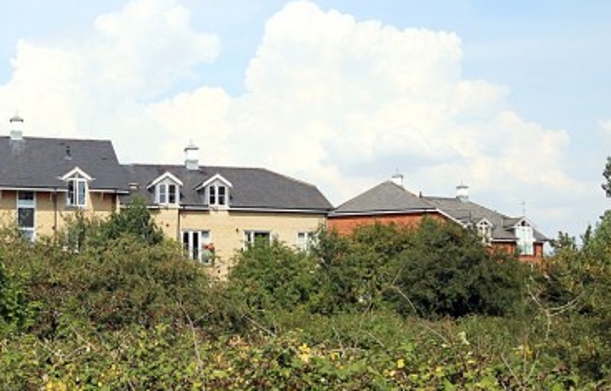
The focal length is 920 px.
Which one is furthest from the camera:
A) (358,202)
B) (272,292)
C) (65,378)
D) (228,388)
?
(358,202)

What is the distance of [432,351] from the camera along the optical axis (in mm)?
7797

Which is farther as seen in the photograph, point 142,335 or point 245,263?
point 245,263

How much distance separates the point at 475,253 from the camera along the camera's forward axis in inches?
1503

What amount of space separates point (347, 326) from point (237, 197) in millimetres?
50131

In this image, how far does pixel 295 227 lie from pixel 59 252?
41.4 meters

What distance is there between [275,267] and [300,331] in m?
27.8

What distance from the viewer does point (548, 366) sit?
8024 millimetres

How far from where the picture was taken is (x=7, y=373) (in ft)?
32.2

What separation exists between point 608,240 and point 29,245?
489 inches

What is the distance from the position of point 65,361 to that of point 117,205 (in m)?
47.0

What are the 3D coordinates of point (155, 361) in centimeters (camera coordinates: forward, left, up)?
(906, 150, -167)

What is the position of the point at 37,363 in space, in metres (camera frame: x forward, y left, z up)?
(9.95, 3.00, -1.89)

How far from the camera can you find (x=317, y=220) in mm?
62468

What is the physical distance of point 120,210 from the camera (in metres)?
48.6

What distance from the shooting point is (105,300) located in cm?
1888

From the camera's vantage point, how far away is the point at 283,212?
61.0 m

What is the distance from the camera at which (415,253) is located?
123 feet

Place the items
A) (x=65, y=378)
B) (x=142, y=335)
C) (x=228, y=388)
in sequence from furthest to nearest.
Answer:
(x=142, y=335) > (x=65, y=378) > (x=228, y=388)

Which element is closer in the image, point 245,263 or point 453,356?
point 453,356

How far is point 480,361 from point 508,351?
33.4 inches

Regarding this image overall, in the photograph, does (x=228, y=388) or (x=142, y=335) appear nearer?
(x=228, y=388)

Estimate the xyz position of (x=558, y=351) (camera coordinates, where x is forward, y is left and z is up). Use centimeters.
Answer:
(1420, -368, -233)
